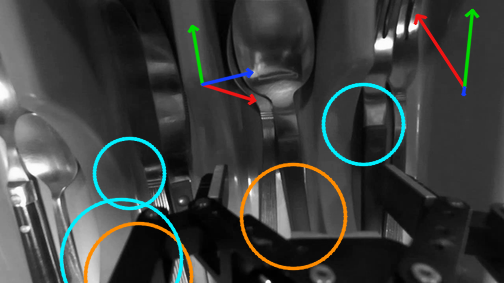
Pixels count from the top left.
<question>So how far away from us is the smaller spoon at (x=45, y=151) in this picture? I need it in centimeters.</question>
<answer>approx. 13.3 cm</answer>
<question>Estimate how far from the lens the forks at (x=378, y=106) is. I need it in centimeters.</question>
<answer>approx. 14.4 cm</answer>
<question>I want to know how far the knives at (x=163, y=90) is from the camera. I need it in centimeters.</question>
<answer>approx. 13.6 cm</answer>
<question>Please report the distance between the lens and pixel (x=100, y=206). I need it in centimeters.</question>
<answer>approx. 14.2 cm</answer>
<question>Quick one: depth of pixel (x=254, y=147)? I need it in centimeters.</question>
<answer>approx. 15.3 cm</answer>
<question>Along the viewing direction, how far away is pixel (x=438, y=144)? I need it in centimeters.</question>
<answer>approx. 15.0 cm</answer>
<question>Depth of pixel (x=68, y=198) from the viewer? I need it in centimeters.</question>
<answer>approx. 14.4 cm</answer>
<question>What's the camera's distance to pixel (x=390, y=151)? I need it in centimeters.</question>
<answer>approx. 15.1 cm</answer>
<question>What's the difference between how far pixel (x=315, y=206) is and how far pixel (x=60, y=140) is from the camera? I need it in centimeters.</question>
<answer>approx. 2.7 cm</answer>
